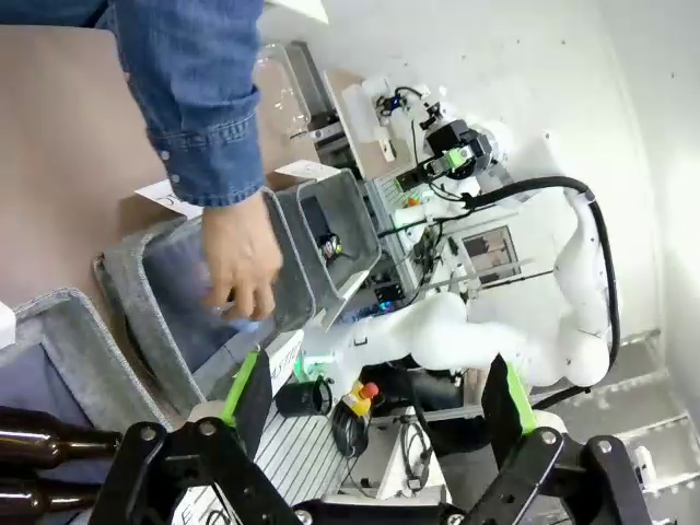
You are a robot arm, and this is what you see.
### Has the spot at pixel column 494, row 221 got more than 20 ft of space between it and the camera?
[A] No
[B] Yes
A

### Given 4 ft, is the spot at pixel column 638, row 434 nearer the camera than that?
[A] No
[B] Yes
A

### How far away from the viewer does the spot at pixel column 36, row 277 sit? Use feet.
1 ft

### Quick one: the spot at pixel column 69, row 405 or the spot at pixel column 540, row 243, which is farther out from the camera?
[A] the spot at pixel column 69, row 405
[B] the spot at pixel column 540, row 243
B

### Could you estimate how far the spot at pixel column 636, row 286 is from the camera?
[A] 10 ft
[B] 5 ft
A

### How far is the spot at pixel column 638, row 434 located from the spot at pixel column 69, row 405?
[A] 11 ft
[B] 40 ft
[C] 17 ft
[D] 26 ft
A

